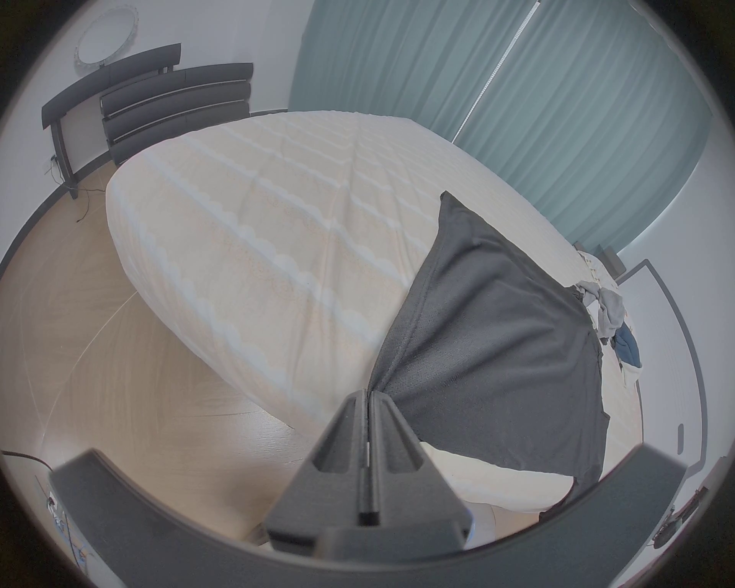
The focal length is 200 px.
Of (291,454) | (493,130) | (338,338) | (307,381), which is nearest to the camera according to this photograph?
(307,381)

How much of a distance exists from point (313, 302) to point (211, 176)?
0.747 feet

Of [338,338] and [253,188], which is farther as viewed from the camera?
[253,188]

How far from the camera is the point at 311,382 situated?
134 millimetres

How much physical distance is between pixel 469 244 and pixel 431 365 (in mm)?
196

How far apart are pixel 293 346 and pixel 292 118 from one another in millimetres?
556

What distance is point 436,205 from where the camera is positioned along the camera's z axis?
33.6cm

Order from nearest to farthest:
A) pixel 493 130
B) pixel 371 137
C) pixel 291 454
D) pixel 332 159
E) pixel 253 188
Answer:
1. pixel 253 188
2. pixel 332 159
3. pixel 291 454
4. pixel 371 137
5. pixel 493 130

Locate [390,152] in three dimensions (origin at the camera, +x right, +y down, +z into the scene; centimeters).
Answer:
(5.9, -34.2, 41.9)

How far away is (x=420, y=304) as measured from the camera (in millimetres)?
176

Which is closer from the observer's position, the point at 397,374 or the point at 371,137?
the point at 397,374

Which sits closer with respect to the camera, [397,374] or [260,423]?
[397,374]

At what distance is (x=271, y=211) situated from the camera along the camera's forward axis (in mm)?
197

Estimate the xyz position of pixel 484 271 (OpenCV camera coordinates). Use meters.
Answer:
(0.155, -0.029, 0.235)

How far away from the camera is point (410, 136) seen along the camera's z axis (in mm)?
642

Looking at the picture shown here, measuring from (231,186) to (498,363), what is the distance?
36.2 cm

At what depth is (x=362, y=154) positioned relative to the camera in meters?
0.356

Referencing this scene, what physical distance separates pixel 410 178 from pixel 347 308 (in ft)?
1.085

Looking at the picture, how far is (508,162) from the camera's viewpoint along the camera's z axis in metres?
1.075

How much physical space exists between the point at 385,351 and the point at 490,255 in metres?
0.236

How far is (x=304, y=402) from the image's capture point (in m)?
0.129

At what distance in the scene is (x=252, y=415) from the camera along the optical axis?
40.2 centimetres

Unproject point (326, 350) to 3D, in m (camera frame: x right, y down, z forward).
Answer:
(-0.030, 0.043, 0.147)
